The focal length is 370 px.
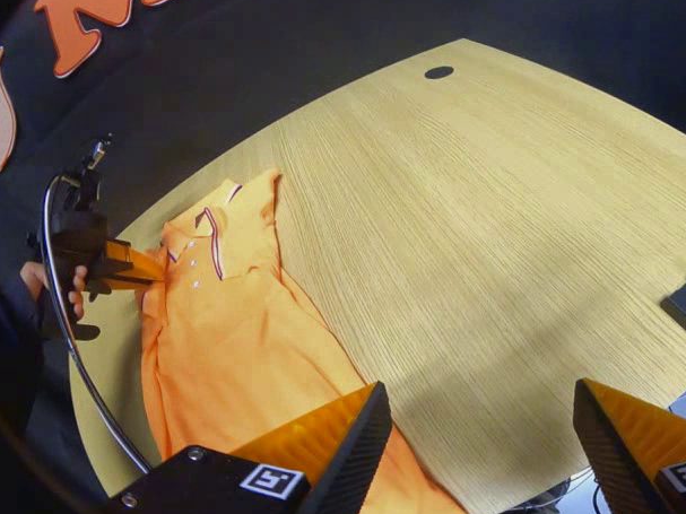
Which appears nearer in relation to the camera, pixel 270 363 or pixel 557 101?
pixel 270 363

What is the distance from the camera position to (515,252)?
287 millimetres

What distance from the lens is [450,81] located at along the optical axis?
51.8 centimetres

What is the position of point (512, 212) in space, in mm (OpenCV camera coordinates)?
(160, -48, 314)

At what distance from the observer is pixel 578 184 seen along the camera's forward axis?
29.4 cm

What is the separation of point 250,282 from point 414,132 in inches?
12.09

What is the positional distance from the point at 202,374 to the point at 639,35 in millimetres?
899

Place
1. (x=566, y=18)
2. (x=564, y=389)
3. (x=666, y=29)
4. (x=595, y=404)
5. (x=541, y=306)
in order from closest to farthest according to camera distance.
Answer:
1. (x=595, y=404)
2. (x=564, y=389)
3. (x=541, y=306)
4. (x=666, y=29)
5. (x=566, y=18)

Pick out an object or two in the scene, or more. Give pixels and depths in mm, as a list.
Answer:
- shirt (219,331): 396 mm

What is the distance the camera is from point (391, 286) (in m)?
0.331

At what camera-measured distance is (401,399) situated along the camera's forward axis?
263mm

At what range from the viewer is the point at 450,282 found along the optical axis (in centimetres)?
30.3

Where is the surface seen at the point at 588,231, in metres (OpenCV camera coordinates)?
(0.212, -0.025, 0.262)

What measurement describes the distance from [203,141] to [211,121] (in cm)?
5.3

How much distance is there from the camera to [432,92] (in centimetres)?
51.8

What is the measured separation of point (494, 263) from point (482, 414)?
0.146 meters

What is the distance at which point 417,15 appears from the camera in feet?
1.786

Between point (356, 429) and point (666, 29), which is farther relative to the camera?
point (666, 29)
